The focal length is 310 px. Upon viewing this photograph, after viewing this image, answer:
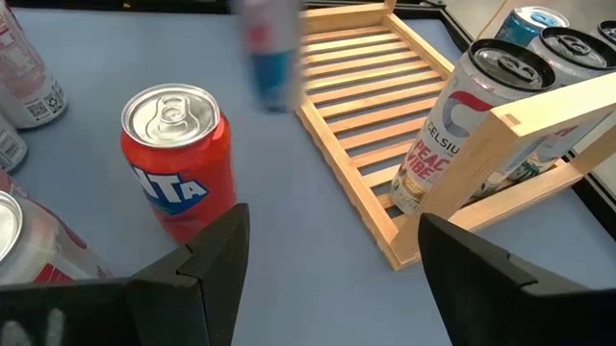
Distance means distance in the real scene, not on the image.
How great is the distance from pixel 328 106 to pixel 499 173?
0.207 m

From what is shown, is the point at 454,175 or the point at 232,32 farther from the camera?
the point at 232,32

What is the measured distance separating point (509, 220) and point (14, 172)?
48.0 centimetres

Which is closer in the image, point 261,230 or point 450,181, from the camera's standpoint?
point 450,181

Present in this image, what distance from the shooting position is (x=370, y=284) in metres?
0.262

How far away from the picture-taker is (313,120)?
0.350 metres

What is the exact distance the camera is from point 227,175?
0.212 meters

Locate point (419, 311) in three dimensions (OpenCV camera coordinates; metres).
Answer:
(0.087, 0.110, 0.253)

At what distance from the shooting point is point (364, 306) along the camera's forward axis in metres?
0.250

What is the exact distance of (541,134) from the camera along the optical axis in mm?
149

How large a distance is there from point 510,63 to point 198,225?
236 mm

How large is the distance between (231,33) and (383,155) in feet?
1.004

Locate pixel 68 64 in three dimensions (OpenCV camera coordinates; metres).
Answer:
(-0.299, -0.138, 0.380)

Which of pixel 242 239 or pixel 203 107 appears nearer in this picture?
pixel 242 239

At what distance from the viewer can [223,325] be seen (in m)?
0.070

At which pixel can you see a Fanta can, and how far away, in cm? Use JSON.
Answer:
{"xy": [178, 167], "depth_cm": 17.6}

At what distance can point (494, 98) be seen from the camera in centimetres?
18.5

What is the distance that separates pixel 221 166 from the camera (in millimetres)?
198
